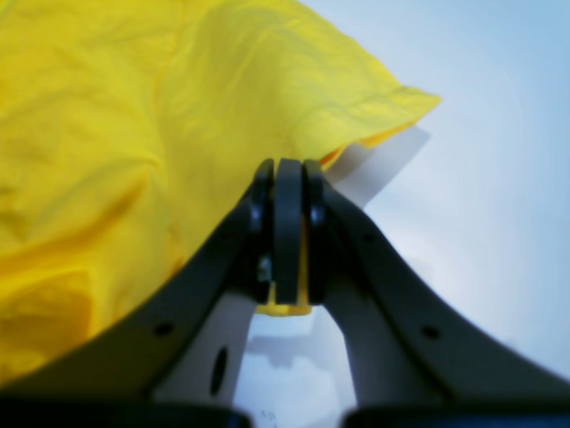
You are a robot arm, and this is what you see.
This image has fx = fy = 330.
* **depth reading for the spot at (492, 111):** 0.218 m.
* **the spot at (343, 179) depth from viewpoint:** 0.234 m.
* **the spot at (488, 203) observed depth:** 0.218 m.
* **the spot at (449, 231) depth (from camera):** 0.222 m.
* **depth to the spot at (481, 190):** 0.219 m.
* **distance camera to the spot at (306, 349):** 0.240 m.
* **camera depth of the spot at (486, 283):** 0.219 m.
